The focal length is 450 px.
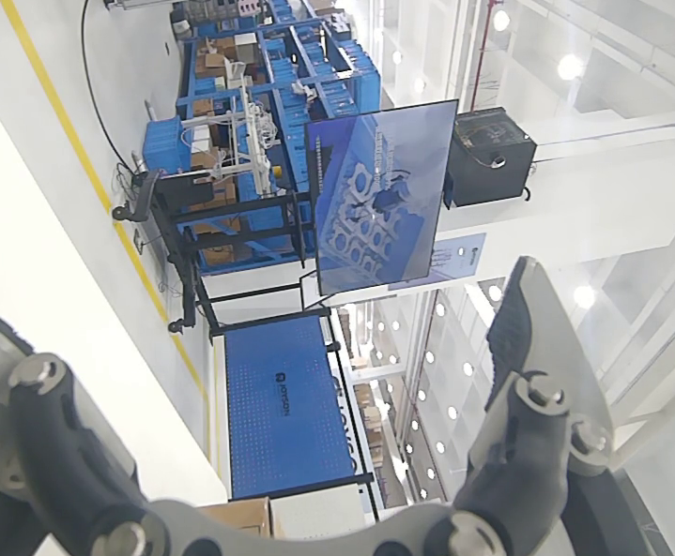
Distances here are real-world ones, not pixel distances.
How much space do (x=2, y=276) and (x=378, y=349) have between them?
20.442 feet

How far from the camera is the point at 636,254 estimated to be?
4.756 metres

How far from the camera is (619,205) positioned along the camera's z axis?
13.410ft

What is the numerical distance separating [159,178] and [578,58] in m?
4.255

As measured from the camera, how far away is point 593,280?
499.1 cm

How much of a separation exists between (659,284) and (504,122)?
7.668ft

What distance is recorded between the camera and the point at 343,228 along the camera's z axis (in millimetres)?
2898

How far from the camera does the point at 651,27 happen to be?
12.906 feet

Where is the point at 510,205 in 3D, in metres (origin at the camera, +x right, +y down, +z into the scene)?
(1.496, -0.629, 3.974)

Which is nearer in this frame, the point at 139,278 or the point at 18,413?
the point at 18,413

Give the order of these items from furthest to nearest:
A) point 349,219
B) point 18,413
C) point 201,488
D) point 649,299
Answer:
1. point 649,299
2. point 349,219
3. point 201,488
4. point 18,413

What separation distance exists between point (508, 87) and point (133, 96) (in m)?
4.189

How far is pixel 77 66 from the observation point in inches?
76.63

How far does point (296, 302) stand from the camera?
416.2cm

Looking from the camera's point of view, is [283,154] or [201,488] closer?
[201,488]

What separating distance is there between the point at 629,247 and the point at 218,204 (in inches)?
151.34

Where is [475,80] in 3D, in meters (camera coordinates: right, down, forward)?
(1.672, -2.390, 5.379)

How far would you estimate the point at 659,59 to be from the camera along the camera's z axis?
3928 millimetres

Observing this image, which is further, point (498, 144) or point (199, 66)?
point (199, 66)

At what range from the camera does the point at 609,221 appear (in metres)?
4.155

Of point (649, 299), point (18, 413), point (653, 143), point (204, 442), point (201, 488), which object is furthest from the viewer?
point (649, 299)

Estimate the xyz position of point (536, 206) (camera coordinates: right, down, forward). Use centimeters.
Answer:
(172.2, -62.0, 397.7)

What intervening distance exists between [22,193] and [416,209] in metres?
2.770
